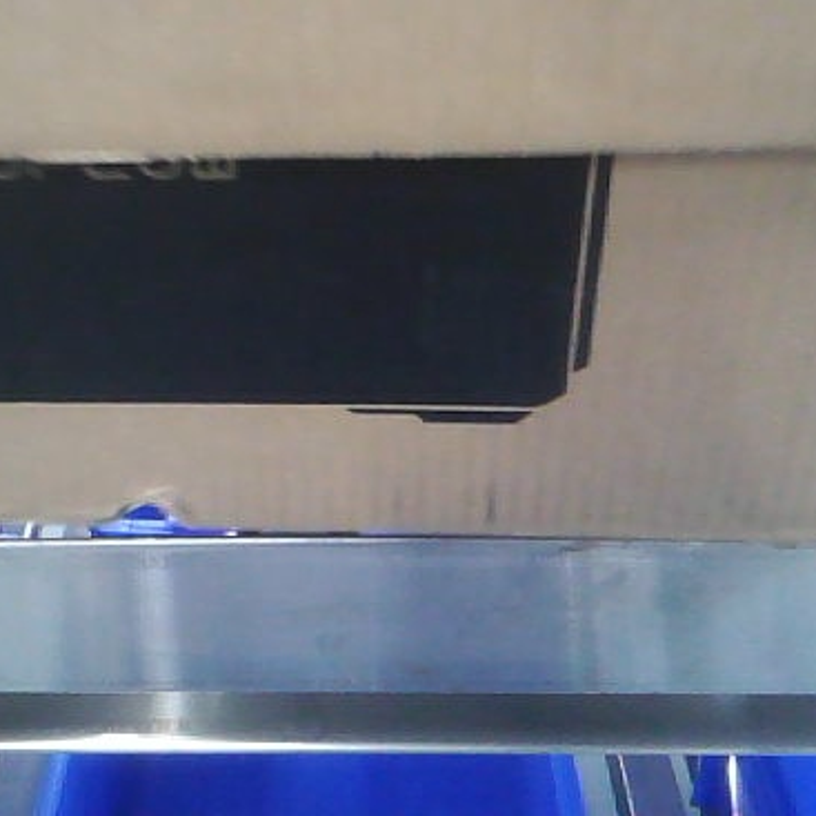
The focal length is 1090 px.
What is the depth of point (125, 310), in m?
0.26
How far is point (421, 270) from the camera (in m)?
0.25
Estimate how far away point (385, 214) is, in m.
0.25
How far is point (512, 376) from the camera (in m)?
0.27
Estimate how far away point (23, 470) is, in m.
0.29
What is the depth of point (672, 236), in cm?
24.6
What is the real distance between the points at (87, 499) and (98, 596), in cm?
4.8
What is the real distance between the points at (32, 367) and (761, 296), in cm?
17.5
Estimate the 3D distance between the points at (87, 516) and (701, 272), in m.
0.17
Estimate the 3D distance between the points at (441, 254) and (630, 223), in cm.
4.3
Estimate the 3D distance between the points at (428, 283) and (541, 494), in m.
0.07
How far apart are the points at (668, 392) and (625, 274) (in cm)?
3.6
